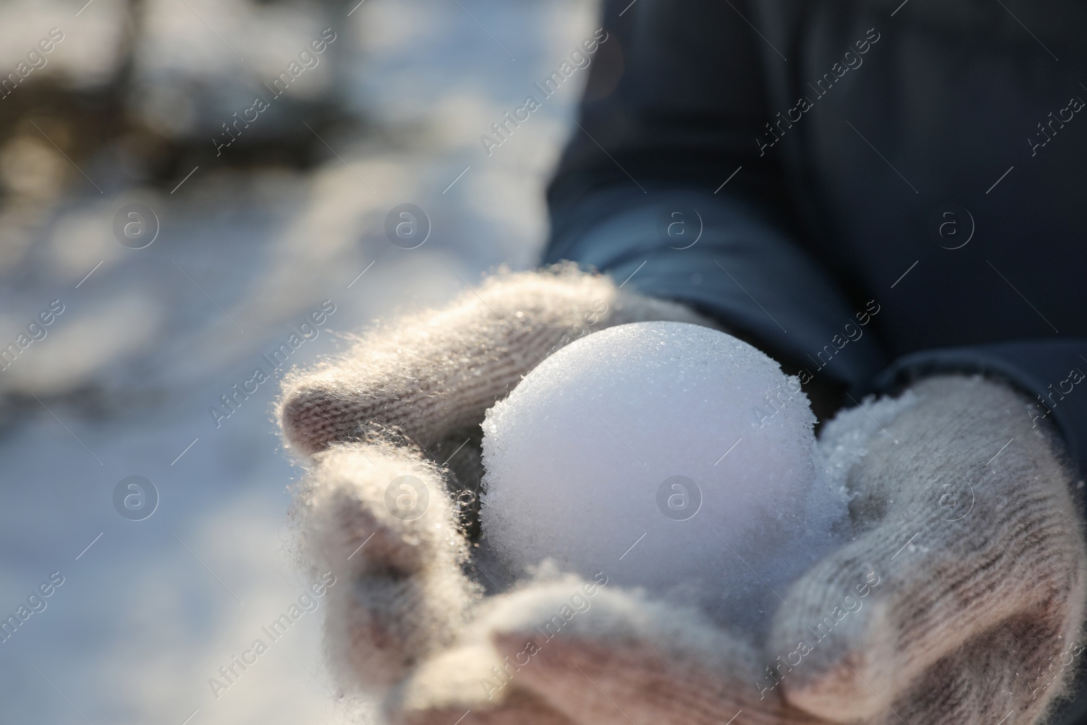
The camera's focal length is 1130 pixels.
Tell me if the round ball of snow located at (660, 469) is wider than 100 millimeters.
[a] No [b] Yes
a
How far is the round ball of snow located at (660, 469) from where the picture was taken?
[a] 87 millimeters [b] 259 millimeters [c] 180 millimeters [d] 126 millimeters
b
